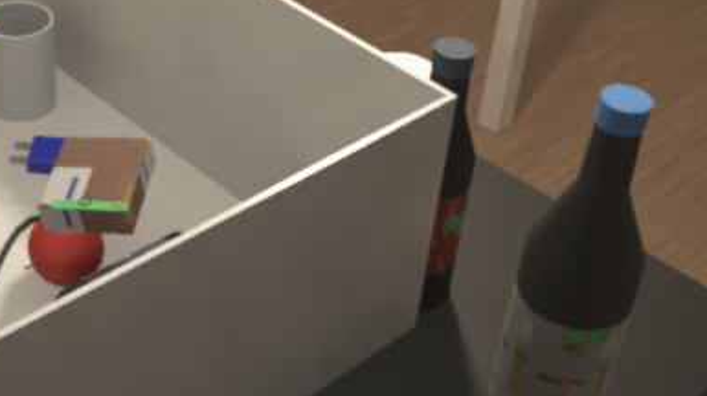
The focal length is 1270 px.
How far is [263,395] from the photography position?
0.896 m

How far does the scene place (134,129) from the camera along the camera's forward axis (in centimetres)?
118.5

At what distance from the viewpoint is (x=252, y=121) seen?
105.9 cm

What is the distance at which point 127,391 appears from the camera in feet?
2.525

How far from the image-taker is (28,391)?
69.8 centimetres

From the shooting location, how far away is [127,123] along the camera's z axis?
46.88 inches
